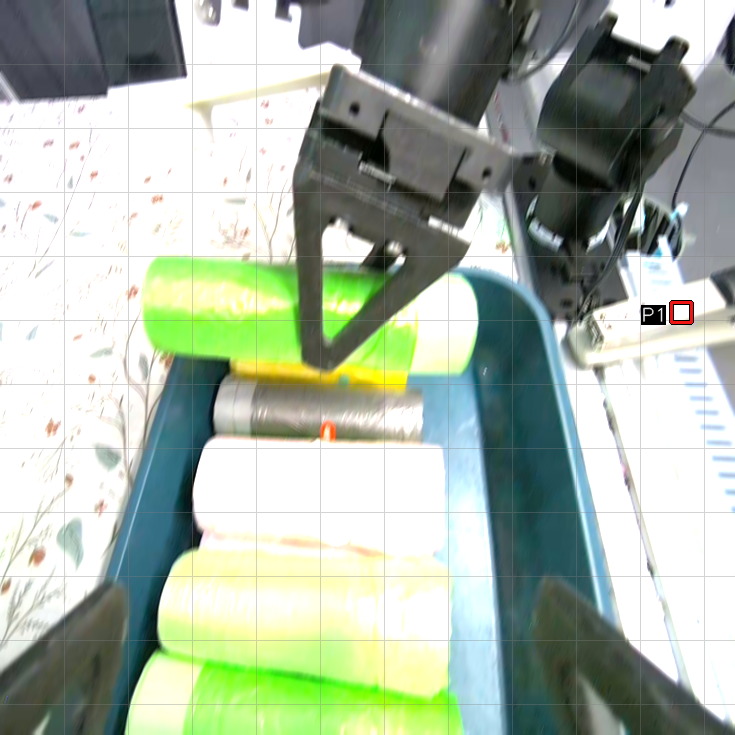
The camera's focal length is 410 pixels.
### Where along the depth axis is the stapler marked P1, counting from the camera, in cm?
29.2

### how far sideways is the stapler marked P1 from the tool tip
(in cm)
25.1 right

